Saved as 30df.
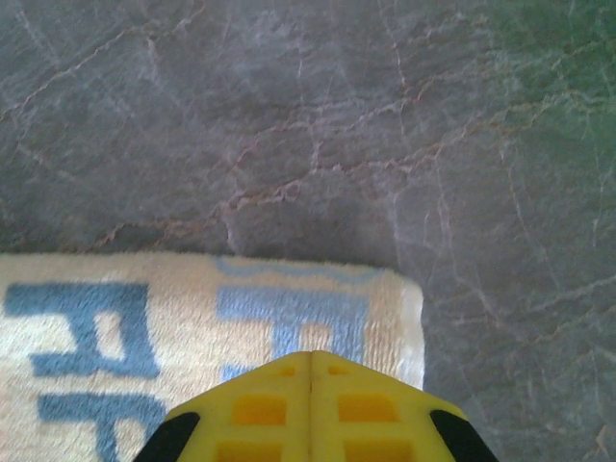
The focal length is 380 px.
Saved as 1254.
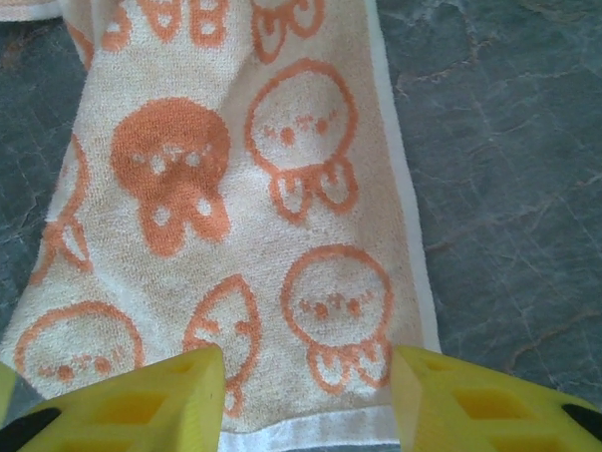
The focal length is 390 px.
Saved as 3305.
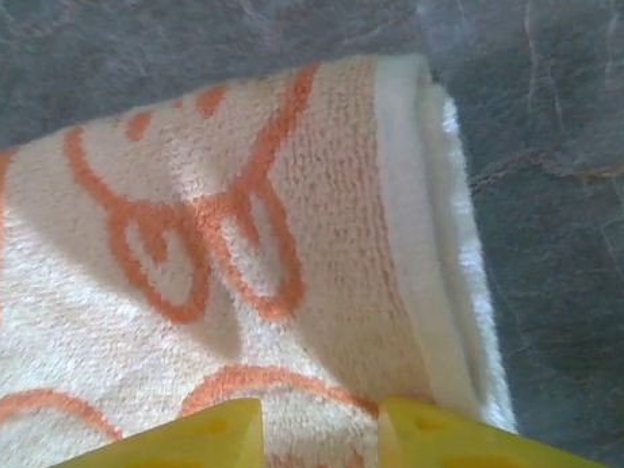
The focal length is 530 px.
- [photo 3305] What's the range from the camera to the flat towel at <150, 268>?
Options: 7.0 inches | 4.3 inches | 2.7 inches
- 4.3 inches
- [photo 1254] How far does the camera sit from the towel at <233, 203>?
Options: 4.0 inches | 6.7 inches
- 6.7 inches
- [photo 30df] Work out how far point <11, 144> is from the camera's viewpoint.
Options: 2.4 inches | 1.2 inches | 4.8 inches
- 4.8 inches
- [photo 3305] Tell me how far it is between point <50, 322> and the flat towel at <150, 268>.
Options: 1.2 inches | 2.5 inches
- 1.2 inches
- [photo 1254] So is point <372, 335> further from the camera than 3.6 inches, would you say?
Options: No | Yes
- Yes
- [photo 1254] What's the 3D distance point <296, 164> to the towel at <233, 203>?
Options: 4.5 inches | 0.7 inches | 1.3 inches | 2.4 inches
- 1.3 inches
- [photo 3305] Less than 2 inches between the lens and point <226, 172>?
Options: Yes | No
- No
